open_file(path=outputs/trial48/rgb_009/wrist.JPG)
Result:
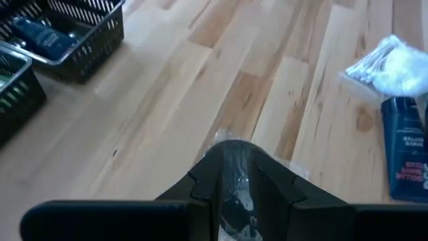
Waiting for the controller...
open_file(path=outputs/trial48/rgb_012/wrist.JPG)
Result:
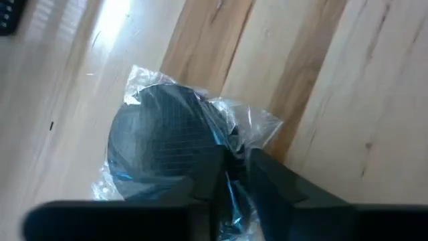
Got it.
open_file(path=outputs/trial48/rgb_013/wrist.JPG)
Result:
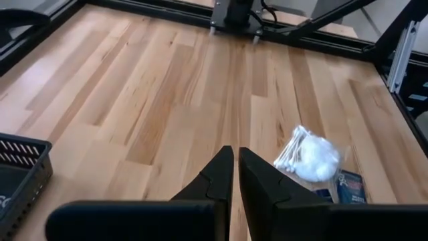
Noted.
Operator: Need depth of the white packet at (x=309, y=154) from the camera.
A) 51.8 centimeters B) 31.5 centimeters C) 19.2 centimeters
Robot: B
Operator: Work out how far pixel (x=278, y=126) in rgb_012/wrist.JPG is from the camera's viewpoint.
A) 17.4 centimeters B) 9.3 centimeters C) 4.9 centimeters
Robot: B
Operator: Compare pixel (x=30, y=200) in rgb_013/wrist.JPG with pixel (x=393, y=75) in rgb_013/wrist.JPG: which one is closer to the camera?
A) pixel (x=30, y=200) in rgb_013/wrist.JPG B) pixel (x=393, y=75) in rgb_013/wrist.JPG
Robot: A
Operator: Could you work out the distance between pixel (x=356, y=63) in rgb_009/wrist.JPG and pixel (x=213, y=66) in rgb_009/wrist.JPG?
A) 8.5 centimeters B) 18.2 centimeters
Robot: B
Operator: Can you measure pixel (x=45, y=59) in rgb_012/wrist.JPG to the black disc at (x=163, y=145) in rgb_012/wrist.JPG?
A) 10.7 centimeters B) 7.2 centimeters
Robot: A
